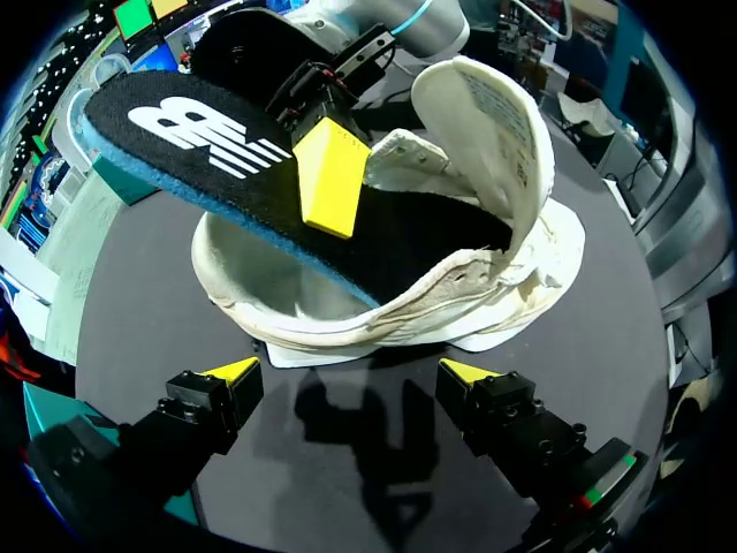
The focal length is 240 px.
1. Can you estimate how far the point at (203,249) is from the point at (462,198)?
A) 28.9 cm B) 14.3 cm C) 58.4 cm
B
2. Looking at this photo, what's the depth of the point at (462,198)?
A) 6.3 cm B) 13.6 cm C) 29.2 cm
B
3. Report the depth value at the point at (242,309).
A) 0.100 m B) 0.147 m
A
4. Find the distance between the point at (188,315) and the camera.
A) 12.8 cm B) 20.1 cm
B
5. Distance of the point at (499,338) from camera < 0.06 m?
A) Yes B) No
B
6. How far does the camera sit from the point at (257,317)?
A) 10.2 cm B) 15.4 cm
A
